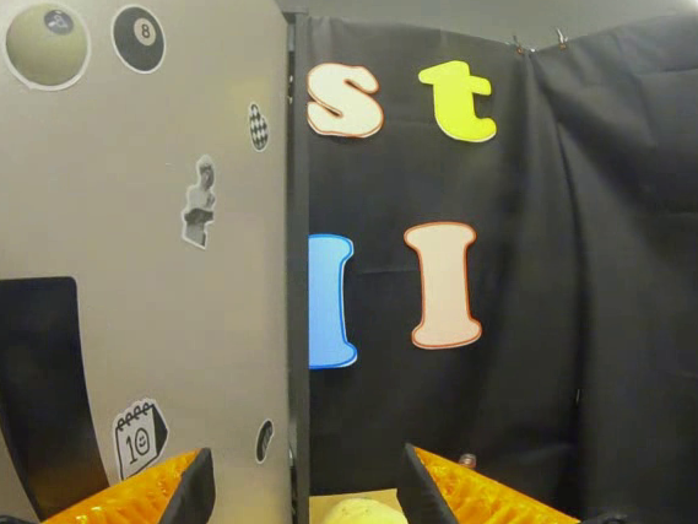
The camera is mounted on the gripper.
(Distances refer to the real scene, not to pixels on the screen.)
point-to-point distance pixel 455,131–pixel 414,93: 13.9 cm
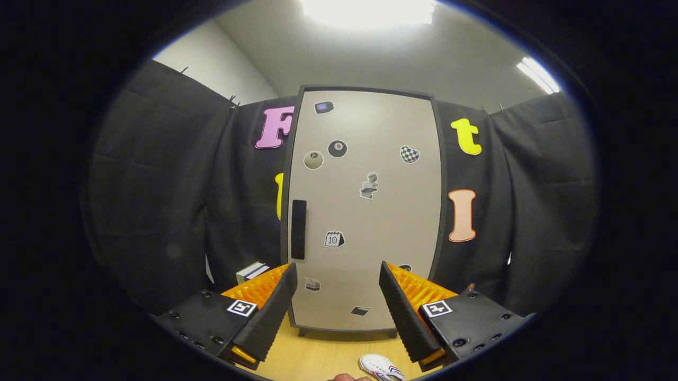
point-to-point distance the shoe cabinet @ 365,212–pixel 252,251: 79.7 cm
